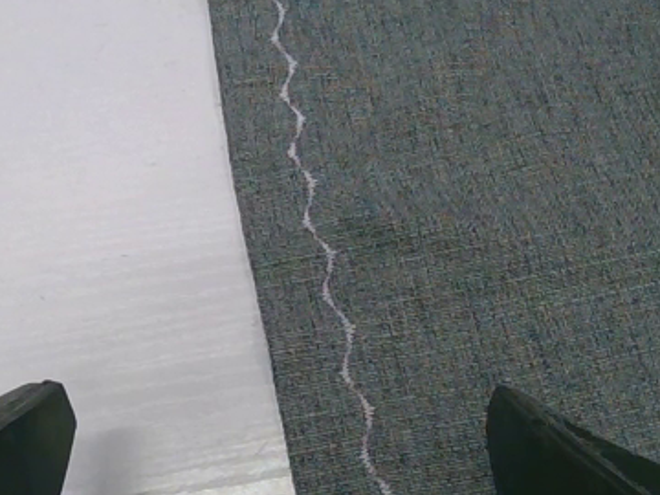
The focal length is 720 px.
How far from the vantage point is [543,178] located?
211 millimetres

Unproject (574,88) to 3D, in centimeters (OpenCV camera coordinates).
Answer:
(7.4, -4.7, 22.5)

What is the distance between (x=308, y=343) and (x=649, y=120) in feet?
0.409

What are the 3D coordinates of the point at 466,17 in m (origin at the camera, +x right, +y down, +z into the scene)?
(0.043, -0.072, 0.235)

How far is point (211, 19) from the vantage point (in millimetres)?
229

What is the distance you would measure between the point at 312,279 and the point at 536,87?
0.094m

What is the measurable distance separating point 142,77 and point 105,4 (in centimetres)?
3.2

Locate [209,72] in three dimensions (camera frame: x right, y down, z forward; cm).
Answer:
(-3.6, -5.2, 22.1)

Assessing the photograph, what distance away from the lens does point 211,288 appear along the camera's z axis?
190 millimetres

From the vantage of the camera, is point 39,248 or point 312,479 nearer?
point 312,479

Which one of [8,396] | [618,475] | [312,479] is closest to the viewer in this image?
[618,475]

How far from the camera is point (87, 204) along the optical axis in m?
0.199

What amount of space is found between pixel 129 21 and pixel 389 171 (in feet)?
0.313

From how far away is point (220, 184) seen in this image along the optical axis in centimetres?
20.4

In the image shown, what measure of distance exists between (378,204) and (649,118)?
0.290ft

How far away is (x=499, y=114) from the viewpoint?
0.220 meters

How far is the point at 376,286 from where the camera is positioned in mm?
192

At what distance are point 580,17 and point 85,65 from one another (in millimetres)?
155

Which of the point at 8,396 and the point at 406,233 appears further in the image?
the point at 406,233

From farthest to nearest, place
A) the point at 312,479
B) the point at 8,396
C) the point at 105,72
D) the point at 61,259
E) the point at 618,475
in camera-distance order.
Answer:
the point at 105,72 > the point at 61,259 > the point at 312,479 > the point at 8,396 > the point at 618,475

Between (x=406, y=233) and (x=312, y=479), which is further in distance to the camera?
(x=406, y=233)

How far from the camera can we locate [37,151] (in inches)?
8.09

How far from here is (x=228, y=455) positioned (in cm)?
17.0
